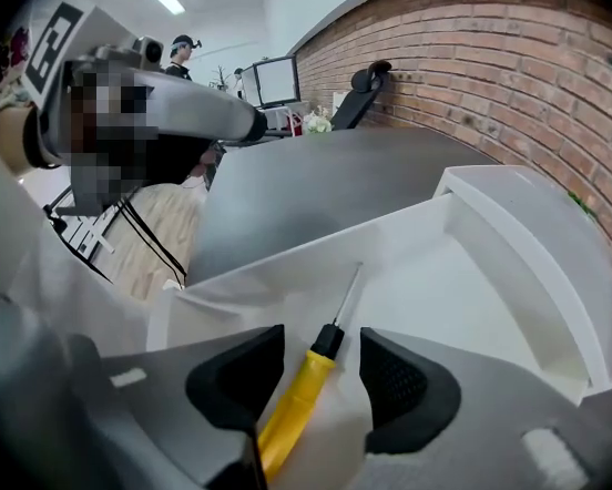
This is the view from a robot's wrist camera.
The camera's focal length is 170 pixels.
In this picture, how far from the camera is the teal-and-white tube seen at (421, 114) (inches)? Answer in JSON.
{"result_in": null}

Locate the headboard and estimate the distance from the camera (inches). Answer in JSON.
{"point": null, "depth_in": null}

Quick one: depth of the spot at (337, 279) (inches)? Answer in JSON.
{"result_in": 5.1}

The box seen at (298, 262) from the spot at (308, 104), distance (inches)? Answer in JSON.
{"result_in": 99.2}

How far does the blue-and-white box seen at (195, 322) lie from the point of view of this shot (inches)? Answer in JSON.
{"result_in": null}

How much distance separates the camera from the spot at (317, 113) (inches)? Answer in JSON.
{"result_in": 31.7}

